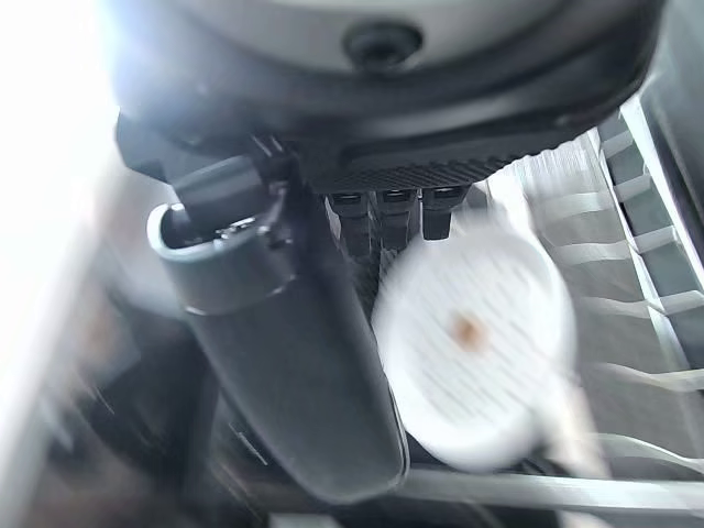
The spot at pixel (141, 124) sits 5.2 cm from the camera.
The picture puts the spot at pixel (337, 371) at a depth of 7.5 cm.
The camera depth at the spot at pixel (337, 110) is 4.8 cm.
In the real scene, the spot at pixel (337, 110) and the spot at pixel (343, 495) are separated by 10.1 cm, point to point.
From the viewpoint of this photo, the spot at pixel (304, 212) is 6.3 cm away.
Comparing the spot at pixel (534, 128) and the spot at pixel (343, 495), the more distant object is the spot at pixel (343, 495).
